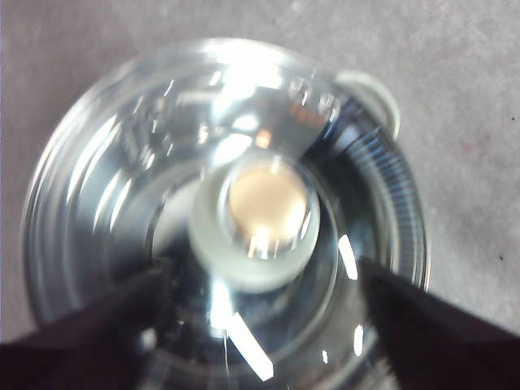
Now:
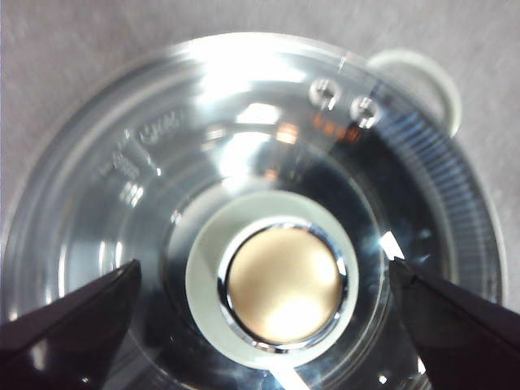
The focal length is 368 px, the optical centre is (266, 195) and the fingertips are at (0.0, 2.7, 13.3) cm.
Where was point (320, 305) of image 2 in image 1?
[291, 224]
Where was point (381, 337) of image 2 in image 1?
[331, 324]
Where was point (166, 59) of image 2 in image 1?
[183, 51]
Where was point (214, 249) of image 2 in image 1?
[213, 188]
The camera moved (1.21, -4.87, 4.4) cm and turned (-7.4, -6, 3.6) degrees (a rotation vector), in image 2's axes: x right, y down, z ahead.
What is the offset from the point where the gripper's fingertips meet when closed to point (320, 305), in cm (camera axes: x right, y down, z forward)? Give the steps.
Match in image 1: (291, 224)
Lens distortion: small
With the camera's turn undone = (291, 224) rotated by (7.4, 6, -3.6) degrees = (330, 174)
Shift in y = 174 - 305 = -131 px
Pixels from centre = 174 - 195 = -21 px
Depth = (focal length * move down - pixels from centre * move ahead) / shift = (368 * (-4.87) - (-21) * 4.4) / (-131) = (-1792.16 - (-92.4)) / (-131) = -1699.76 / (-131) = 13.0 cm
Right of the camera = (x - centre x) * depth / focal length = (320 - 266) * 13.0 / 368 = 1.9 cm
Down from the camera = (y - centre y) * depth / focal length = (305 - 195) * 13.0 / 368 = 3.9 cm
From the fingertips = (right, down, depth) - fingertips = (1.9, 3.9, 13.0) - (0.0, 2.7, 13.3) = (1.9, 1.2, -0.3) cm
Would the fingertips close on that exact spot? maybe
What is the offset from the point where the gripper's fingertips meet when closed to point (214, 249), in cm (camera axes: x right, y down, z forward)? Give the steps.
Match in image 1: (213, 188)
Lens distortion: small
With the camera's turn undone = (213, 188) rotated by (7.4, 6, -3.6) degrees = (250, 143)
Shift in y = 143 - 249 = -106 px
Pixels from centre = 143 - 195 = -52 px
Depth = (focal length * move down - pixels from centre * move ahead) / shift = (368 * (-4.87) - (-52) * 4.4) / (-106) = (-1792.16 - (-228.8)) / (-106) = -1563.36 / (-106) = 14.7 cm
Right of the camera = (x - centre x) * depth / focal length = (214 - 266) * 14.7 / 368 = -2.1 cm
Down from the camera = (y - centre y) * depth / focal length = (249 - 195) * 14.7 / 368 = 2.2 cm
From the fingertips = (right, down, depth) - fingertips = (-2.1, 2.2, 14.7) - (0.0, 2.7, 13.3) = (-2.1, -0.5, 1.4) cm
Would the fingertips close on that exact spot? no
